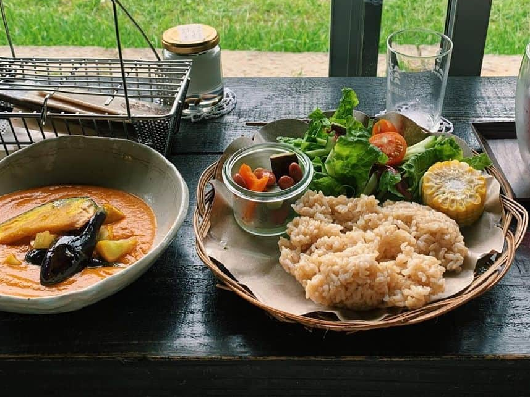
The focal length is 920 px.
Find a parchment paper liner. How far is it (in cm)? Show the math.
Location: (265, 250)
Edges: (205, 242), (501, 230)
Size in the image = √((501 − 205)² + (242 − 230)²) = 296 px
Real size ≈ 22.8 cm
Depth = focal length × real size ÷ size in the image = 920 × 22.8 ÷ 296 = 70.9 cm
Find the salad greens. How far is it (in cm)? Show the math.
Location: (365, 159)
Edges: (277, 139), (487, 165)
Size in the image = √((487 − 277)² + (165 − 139)²) = 212 px
Real size ≈ 17.5 cm
Depth = focal length × real size ÷ size in the image = 920 × 17.5 ÷ 212 = 75.9 cm
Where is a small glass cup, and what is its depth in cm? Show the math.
Location: (418, 74)
Edges: (417, 29), (419, 125)
Size in the image = √((419 − 417)² + (125 − 29)²) = 96 px
Real size ≈ 9.2 cm
Depth = focal length × real size ÷ size in the image = 920 × 9.2 ÷ 96 = 88.2 cm
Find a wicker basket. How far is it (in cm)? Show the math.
Location: (405, 317)
Edges: (199, 256), (506, 270)
Size in the image = √((506 − 199)² + (270 − 256)²) = 307 px
Real size ≈ 22.5 cm
Depth = focal length × real size ÷ size in the image = 920 × 22.5 ÷ 307 = 67.4 cm
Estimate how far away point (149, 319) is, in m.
0.684
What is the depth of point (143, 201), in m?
0.756
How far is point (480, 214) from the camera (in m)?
0.730
